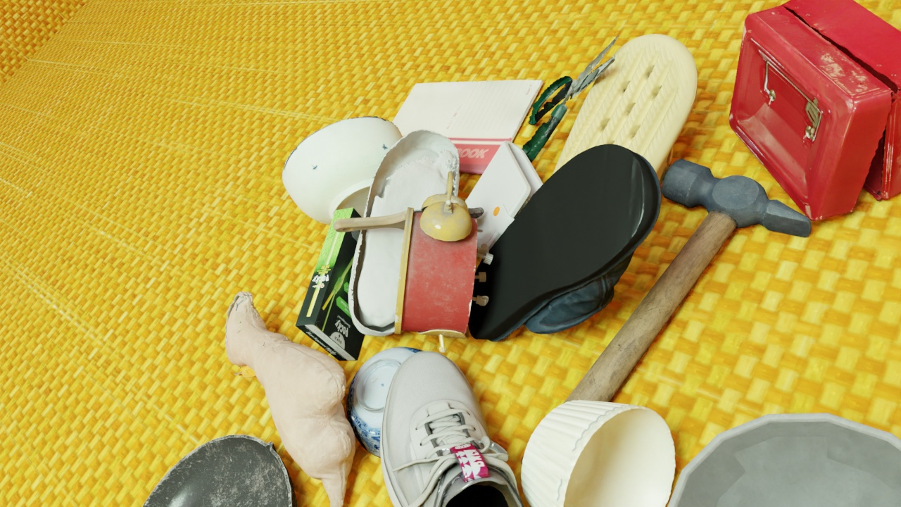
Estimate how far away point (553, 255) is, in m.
0.511
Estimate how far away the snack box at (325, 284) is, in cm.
70.9
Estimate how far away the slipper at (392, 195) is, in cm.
70.6
